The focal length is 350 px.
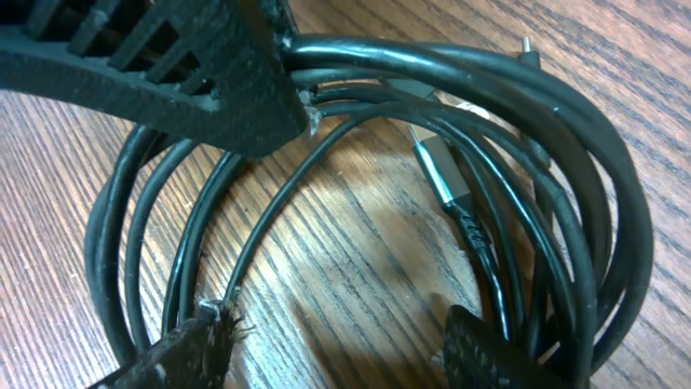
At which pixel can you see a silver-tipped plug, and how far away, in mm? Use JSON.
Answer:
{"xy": [438, 172], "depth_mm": 107}

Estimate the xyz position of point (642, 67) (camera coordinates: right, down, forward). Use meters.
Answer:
(0.093, -0.039, 0.107)

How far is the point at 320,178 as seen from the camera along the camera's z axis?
0.401ft

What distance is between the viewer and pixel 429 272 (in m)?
0.110

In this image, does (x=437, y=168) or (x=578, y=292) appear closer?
(x=578, y=292)

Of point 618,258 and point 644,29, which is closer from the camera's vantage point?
point 618,258

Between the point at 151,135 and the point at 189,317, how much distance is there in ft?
0.242

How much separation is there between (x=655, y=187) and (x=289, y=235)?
4.43 inches

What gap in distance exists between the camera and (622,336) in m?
0.080

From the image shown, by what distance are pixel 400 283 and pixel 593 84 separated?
87 millimetres

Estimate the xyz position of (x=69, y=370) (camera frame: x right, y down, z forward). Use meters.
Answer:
(-0.103, 0.067, 0.131)

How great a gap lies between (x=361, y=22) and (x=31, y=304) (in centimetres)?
17.0

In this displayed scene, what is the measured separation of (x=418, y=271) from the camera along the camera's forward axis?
0.111 metres

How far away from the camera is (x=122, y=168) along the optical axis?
3.07 inches

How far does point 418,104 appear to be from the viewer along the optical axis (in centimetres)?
10.3

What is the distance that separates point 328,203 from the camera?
0.120m

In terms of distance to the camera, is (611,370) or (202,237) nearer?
(611,370)

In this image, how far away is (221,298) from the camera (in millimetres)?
123
